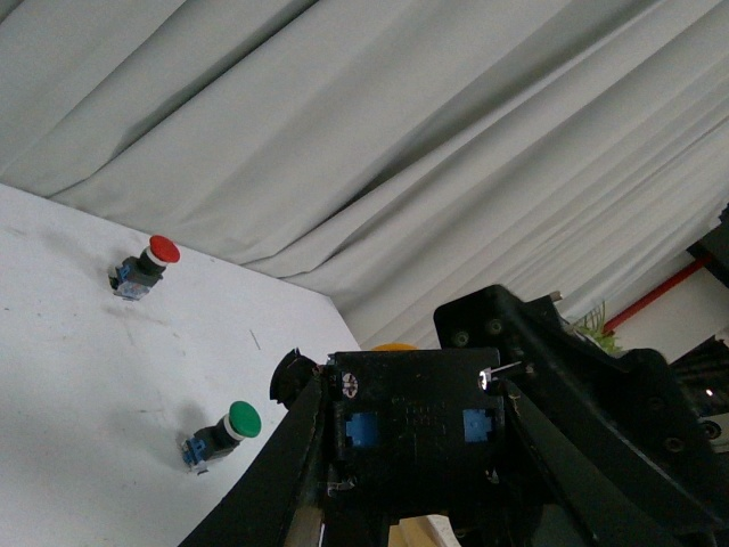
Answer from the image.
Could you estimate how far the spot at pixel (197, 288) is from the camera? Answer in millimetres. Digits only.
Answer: 639
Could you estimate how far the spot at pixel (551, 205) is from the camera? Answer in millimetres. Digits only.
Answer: 1094
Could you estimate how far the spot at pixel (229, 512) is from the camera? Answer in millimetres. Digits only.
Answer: 62
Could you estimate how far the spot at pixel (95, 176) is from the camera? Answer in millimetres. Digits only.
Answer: 502
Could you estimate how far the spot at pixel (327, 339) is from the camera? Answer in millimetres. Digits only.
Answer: 916
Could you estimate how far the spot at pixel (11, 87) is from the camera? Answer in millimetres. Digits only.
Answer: 377
